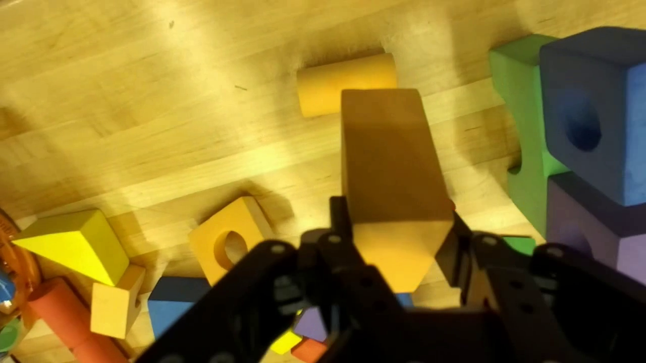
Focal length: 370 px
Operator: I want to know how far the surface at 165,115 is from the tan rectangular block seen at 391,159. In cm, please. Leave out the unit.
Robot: 25.2
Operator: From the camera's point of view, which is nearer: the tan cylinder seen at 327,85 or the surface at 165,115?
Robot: tan cylinder seen at 327,85
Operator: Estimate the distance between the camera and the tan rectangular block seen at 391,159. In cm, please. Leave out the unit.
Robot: 14.6
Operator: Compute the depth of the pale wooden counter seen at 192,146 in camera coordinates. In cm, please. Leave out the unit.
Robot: 34.2
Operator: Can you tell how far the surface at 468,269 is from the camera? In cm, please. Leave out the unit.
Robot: 12.8
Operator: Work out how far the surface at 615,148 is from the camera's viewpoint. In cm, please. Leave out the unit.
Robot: 18.3
